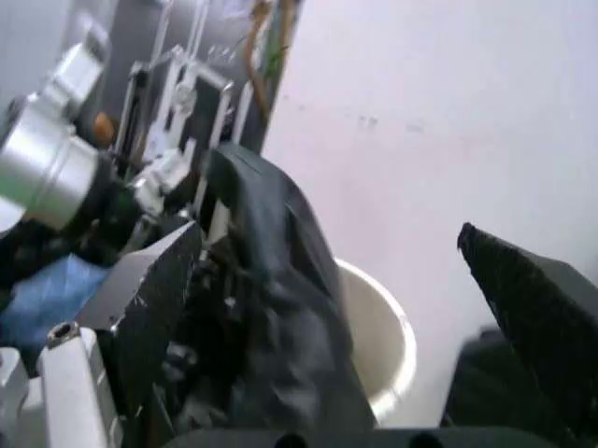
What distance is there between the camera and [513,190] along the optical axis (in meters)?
0.440

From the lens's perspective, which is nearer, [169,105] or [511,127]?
[511,127]

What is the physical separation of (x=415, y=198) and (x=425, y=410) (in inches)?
10.39

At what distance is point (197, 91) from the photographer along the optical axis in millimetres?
1226

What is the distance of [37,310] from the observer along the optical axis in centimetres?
61.7

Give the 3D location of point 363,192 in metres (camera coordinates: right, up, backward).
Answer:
(0.138, 0.053, -0.615)

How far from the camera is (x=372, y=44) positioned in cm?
65.3

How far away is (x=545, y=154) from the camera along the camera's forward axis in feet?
1.379

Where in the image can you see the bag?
(280,309)

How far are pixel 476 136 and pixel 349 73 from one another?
303 millimetres

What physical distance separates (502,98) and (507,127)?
38 millimetres

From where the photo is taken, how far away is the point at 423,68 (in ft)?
1.853

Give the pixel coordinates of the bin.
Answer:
[381, 346]

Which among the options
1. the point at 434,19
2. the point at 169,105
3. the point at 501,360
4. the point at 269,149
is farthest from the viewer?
the point at 169,105

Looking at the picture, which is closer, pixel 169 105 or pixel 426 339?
pixel 426 339

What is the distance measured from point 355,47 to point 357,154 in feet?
0.643

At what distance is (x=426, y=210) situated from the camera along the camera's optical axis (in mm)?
523

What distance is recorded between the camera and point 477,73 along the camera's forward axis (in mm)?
498

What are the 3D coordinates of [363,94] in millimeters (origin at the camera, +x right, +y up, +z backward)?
(149, 214, -650)
